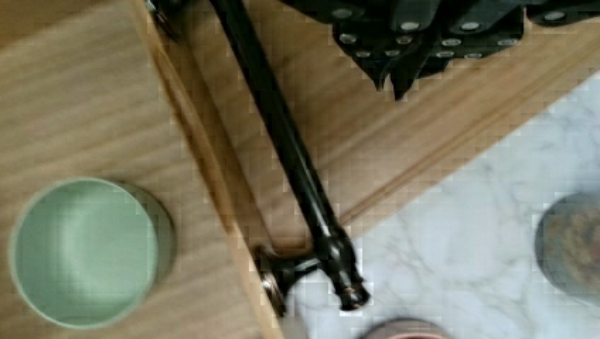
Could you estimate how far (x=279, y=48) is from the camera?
0.400 metres

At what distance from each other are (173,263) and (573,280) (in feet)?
1.072

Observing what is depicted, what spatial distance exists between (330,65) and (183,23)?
139 mm

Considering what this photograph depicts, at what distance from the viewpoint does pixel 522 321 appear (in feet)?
1.302

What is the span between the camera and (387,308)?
15.75 inches

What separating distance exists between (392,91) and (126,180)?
24.9 centimetres

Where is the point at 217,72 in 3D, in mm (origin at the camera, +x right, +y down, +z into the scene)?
(-81, -84, 398)

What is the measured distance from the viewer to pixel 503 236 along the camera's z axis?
0.397 meters

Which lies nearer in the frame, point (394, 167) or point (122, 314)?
point (122, 314)

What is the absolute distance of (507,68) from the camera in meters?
0.390

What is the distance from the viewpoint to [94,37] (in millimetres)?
389

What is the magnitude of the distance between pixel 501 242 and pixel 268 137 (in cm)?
23.2

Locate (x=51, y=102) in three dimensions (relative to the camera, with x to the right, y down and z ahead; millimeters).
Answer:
(-226, -55, 388)

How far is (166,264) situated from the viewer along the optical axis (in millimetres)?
353

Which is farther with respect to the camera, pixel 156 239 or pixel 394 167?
pixel 394 167

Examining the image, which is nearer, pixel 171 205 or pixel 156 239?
pixel 156 239

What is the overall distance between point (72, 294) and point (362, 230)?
252 mm

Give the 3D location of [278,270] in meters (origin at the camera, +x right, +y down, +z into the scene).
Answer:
(-0.020, 0.073, 0.301)

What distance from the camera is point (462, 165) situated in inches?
15.37

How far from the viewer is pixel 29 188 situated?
15.22 inches

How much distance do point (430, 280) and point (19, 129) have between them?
15.50 inches
